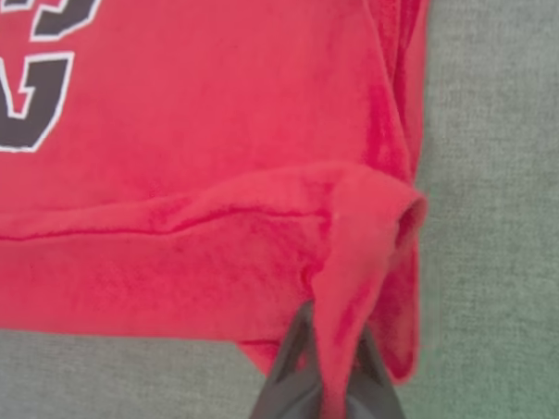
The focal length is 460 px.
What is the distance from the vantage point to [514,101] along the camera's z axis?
13.0 centimetres

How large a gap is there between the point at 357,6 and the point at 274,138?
5.0 centimetres

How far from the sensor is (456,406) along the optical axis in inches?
4.69

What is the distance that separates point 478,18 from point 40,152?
0.530 feet

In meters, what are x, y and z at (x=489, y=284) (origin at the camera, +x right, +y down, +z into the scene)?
(0.059, 0.021, 0.122)

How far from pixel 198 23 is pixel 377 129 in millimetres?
82

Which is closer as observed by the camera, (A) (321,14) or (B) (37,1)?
(A) (321,14)

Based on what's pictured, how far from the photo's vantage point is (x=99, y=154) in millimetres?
170

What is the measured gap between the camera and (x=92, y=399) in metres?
0.162

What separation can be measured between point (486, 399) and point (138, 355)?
0.112 metres

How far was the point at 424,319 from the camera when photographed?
4.98 inches

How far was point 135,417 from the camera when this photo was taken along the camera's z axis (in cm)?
15.5

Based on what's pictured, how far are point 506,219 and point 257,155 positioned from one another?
0.253ft

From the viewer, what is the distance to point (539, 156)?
12.4 cm

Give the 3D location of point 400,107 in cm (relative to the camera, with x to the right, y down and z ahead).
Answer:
(3.6, -3.0, 13.5)

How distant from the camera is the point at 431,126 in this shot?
136 millimetres

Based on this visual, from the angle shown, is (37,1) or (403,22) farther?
(37,1)

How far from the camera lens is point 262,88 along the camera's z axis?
15.4 cm

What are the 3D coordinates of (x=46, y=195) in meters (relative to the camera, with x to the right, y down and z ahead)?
(-0.083, -0.005, 0.171)

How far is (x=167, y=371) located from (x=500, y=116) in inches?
5.22
